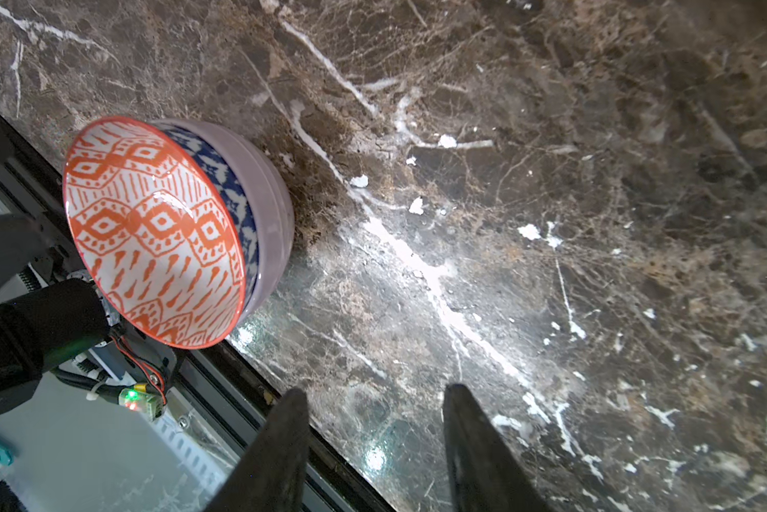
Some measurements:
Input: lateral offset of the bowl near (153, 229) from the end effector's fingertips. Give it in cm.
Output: Taken left-right from the claw, the bowl near (153, 229) is located 13.6 cm left.
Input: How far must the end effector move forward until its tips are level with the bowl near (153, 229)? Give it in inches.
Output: The forward offset of the bowl near (153, 229) from the gripper's fingertips along the approach axis is 4.9 in.
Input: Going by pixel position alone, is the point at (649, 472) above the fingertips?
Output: No.
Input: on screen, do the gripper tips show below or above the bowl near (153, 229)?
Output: In the image, the gripper tips are below the bowl near (153, 229).
